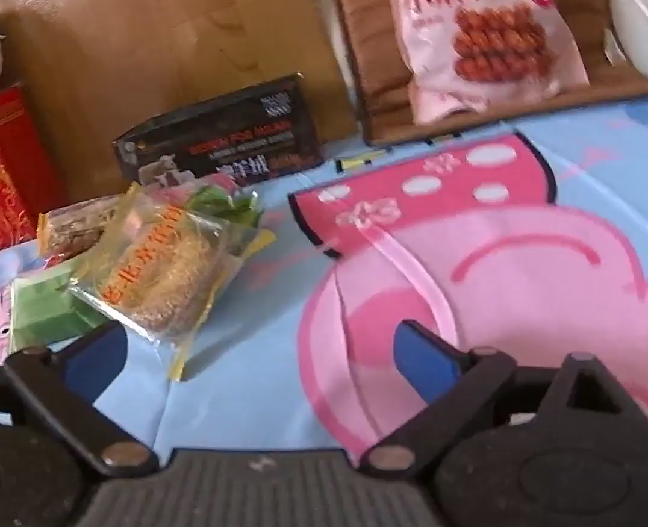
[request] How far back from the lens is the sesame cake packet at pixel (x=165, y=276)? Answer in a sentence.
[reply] Measured from the camera, the sesame cake packet at pixel (x=165, y=276) is 22.5 cm away.
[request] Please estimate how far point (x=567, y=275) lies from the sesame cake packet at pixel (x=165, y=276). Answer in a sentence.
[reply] The straight-line distance between point (x=567, y=275) and the sesame cake packet at pixel (x=165, y=276) is 20.0 cm.
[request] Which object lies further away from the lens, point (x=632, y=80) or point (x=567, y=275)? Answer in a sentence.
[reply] Ranking point (x=632, y=80) and point (x=567, y=275) by depth, the farther comes out as point (x=632, y=80).
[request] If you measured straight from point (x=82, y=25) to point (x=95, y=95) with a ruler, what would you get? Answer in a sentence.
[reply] Measured point to point, point (x=82, y=25) and point (x=95, y=95) are 9.8 cm apart.
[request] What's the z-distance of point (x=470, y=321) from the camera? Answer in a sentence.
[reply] In camera coordinates, point (x=470, y=321) has a depth of 18.4 cm.
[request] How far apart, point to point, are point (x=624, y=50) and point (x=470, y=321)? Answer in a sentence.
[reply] In the real scene, point (x=624, y=50) and point (x=470, y=321) are separated by 54.7 cm, point to point.
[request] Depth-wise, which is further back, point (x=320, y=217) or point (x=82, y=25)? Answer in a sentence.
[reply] Of point (x=320, y=217) and point (x=82, y=25), the one sitting further away is point (x=82, y=25).
